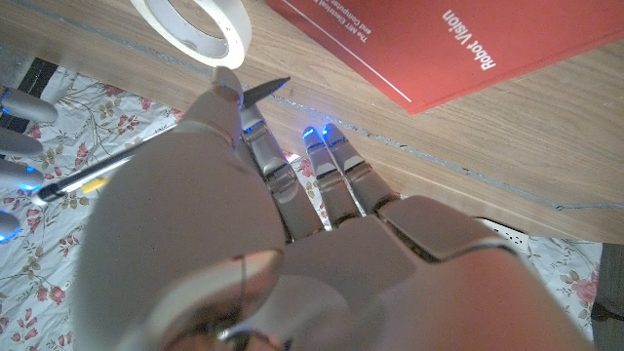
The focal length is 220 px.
How far back from the lens is the spot at (455, 113)? Measure in cm. Tell me briefly.
24.6 cm, roughly.
Which would the camera see as farther away: the spot at (322, 90) or the spot at (563, 268)? Tell me briefly.
My answer is the spot at (563, 268).
Range to the spot at (275, 76)? Measure in cm. Tell me briefly.
29.6 cm.
Tell me the distance between the camera and the spot at (446, 132). Measure in cm. Tell me briefly.
Around 28.5 cm.
